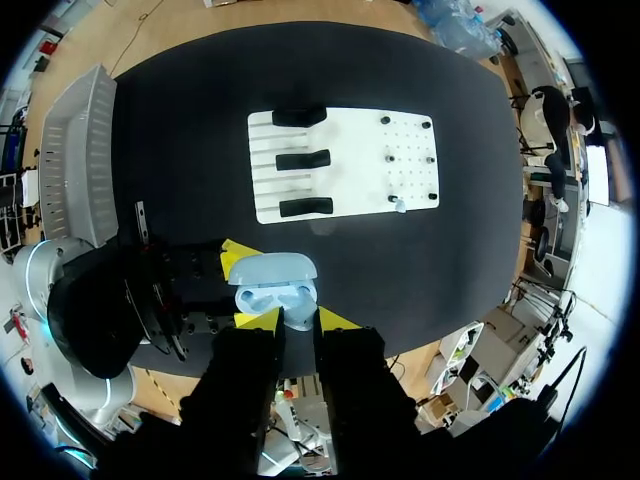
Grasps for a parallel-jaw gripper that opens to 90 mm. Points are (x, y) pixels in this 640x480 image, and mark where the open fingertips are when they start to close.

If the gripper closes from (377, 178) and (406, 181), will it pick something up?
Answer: No

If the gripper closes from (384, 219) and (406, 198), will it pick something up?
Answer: Yes

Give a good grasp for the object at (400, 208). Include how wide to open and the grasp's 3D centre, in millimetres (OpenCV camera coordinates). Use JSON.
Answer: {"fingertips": [[378, 204], [407, 203]], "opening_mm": 50, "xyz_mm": [128, -43, 293]}

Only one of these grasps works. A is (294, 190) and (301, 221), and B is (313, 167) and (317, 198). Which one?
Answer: A

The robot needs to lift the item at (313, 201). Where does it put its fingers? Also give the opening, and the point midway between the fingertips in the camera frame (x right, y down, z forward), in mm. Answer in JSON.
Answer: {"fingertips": [[302, 190], [305, 221]], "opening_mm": 42, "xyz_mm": [-5, -37, 279]}

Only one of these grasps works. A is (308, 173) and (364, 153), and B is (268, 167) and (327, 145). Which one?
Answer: B

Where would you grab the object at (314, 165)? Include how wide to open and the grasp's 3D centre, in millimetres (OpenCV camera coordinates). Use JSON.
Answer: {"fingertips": [[299, 146], [302, 177]], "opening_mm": 41, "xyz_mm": [-8, -93, 265]}

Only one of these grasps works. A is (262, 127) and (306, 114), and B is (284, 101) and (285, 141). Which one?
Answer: B

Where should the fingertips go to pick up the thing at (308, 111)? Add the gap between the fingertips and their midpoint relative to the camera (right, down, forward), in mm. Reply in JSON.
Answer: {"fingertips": [[297, 104], [298, 136]], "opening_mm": 46, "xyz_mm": [-12, -150, 251]}

